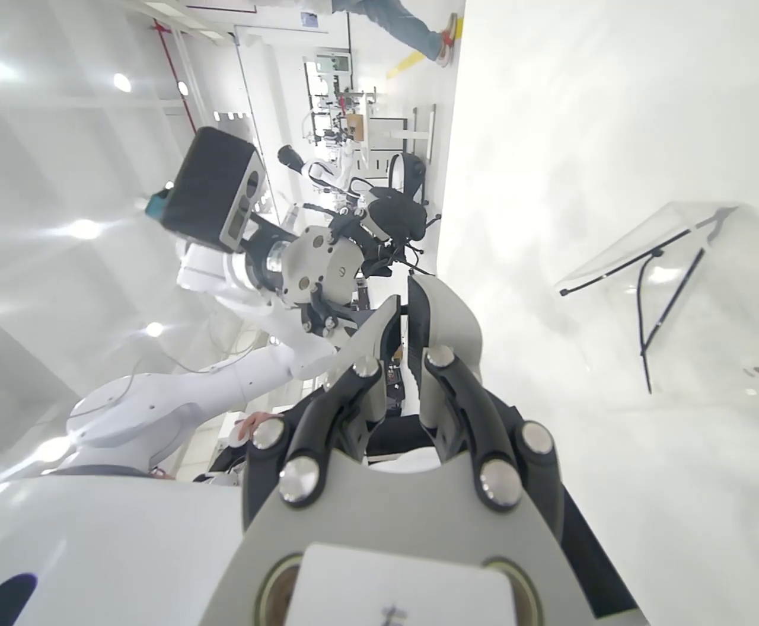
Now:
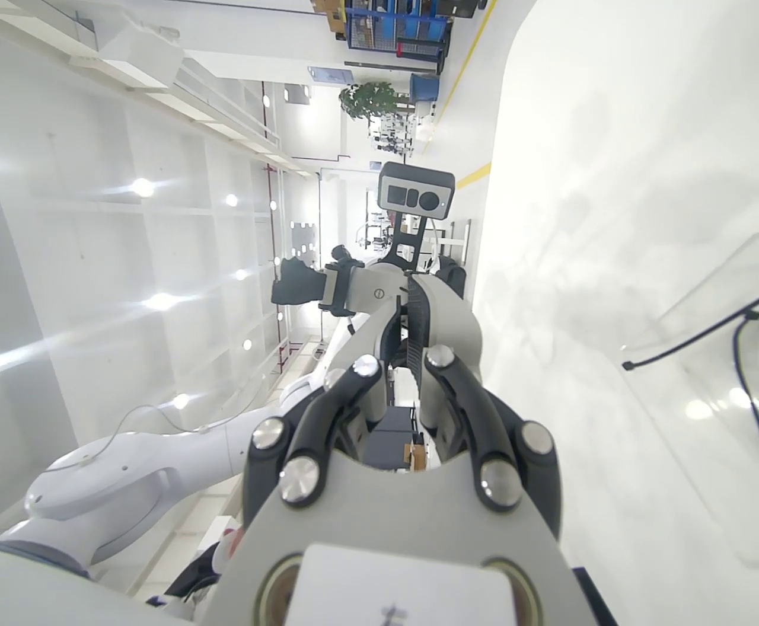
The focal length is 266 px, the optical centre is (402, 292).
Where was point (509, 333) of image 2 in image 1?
[476, 253]
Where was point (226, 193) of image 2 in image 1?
[110, 72]
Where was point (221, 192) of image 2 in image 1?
[102, 71]
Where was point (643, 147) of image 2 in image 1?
[617, 75]
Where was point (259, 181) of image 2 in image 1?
[151, 50]
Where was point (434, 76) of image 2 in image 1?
out of view
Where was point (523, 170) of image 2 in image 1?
[498, 70]
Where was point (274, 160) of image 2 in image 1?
[162, 12]
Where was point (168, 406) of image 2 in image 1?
[142, 334]
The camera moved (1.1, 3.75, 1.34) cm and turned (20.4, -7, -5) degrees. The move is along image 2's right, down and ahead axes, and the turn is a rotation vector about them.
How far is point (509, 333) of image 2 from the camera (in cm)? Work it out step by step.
Match in image 1: (476, 253)
Lens distortion: small
Without the rotation = (476, 253) rotated by (-20.4, 7, 5) degrees = (513, 358)
Shift in y = 358 - 333 = 25 px
Pixels from centre = 358 - 292 = 66 px
Depth = (focal length * move down - pixels from centre * move ahead) / shift = (266 * 3.75 - 66 * 1.34) / 25 = (997.5 - 88.44) / 25 = 909.06 / 25 = 36.4 cm
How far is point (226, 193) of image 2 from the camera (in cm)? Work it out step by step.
Match in image 1: (110, 72)
Lens distortion: small
Without the rotation = (110, 72) rotated by (-20.4, 7, 5) degrees = (227, 196)
Shift in y = 196 - 193 = 3 px, too small to triangulate
Depth ~ 527.0 cm
